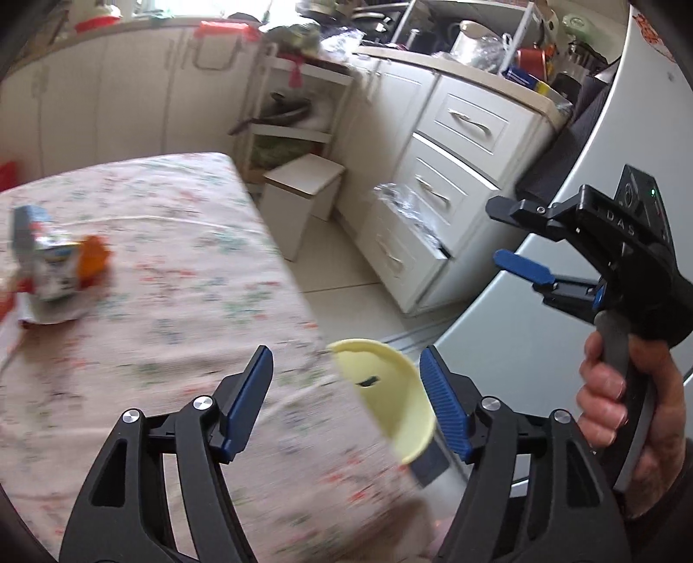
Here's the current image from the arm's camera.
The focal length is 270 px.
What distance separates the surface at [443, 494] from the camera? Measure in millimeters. 470
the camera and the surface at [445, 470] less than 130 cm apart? yes
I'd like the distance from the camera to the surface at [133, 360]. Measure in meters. 0.127
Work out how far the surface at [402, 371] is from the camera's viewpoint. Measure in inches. 17.1
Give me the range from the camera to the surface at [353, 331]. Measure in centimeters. 76.0
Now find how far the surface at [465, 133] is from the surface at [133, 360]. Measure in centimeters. 74.3
